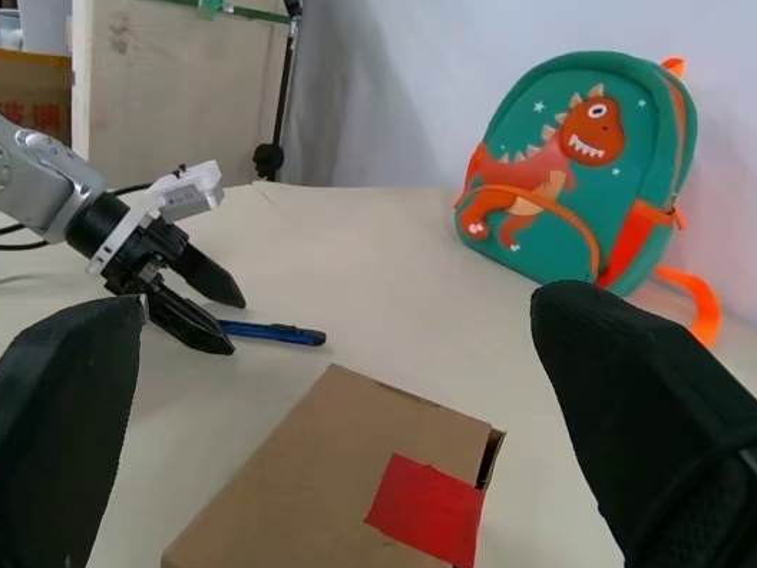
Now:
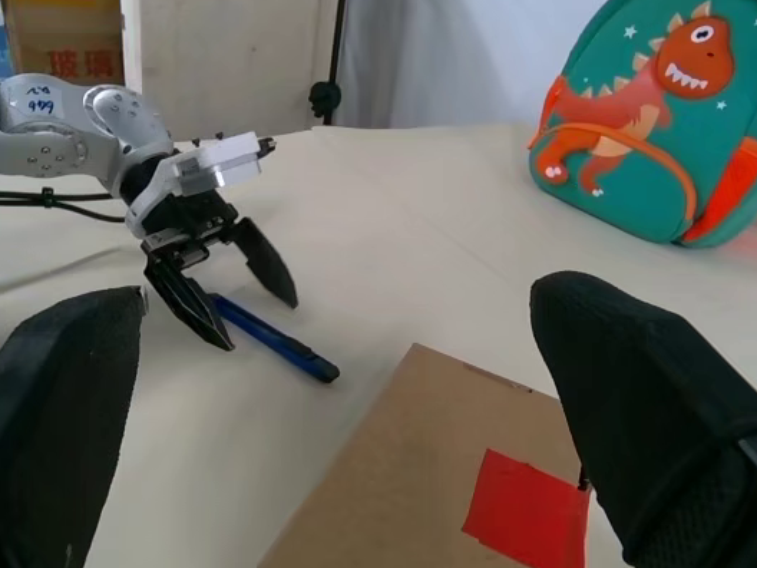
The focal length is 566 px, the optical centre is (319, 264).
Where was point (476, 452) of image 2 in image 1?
[383, 456]
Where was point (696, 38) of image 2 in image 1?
[592, 114]
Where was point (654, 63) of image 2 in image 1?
[560, 134]
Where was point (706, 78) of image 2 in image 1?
[602, 148]
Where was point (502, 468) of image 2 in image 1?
[406, 469]
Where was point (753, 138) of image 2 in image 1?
[643, 201]
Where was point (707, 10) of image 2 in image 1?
[601, 91]
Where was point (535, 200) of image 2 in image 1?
[460, 254]
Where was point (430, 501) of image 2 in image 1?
[336, 497]
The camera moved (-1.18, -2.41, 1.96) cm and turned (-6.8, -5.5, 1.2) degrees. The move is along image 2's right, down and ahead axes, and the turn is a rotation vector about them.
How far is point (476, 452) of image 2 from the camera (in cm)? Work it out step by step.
Same point in image 1: (383, 456)
Lens distortion: small
With the camera's turn undone = (383, 456) rotated by (6.8, 5.5, -1.2) degrees = (439, 384)
Disparity in y = 384 - 452 = -68 px
Pixels from centre = 384 - 264 = 120 px
Depth = (focal length × move down - pixels from centre × move ahead) / disparity = (566 × (-2.41) - 120 × 1.96) / (-68) = (-1364.06 - 235.2) / (-68) = -1599.26 / (-68) = 23.5 cm
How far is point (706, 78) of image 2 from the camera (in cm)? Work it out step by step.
Same point in image 1: (602, 148)
Lens distortion: small
With the camera's turn undone = (602, 148) rotated by (6.8, 5.5, -1.2) degrees = (681, 60)
Disparity in x = 681 - 706 = -25 px
Pixels from centre = 681 - 319 = 362 px
Depth = (focal length × move right - pixels from centre × move ahead) / disparity = (566 × (-1.18) - 362 × 1.96) / (-25) = (-667.88 - 709.52) / (-25) = -1377.4 / (-25) = 55.1 cm
